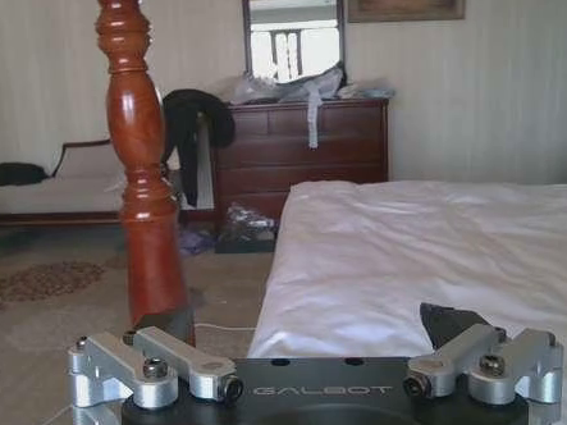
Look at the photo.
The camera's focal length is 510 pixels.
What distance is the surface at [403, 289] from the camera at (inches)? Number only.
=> 35.1
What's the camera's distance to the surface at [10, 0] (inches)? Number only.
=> 141.8
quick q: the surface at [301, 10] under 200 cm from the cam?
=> no
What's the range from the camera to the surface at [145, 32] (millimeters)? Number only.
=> 680
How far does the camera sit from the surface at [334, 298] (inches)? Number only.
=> 34.4
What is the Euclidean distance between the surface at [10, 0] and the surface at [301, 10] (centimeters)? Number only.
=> 212.7
